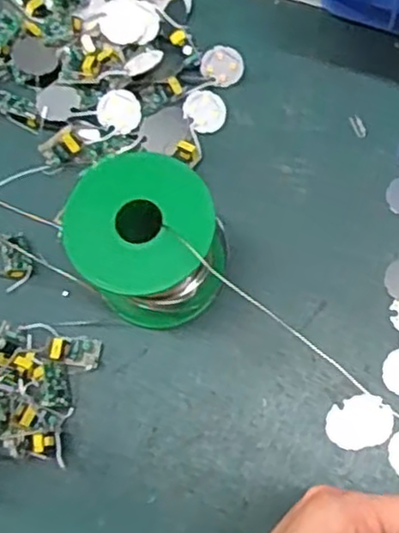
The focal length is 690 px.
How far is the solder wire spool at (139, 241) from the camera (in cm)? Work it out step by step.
Opposite edges: (143, 151), (143, 327)
True size ≈ 8.9 cm
Size in the image = 327 - 151 = 176 px
Distance = focal length × true size / size in the image = 690 × 8.9 / 176 = 34.9 cm
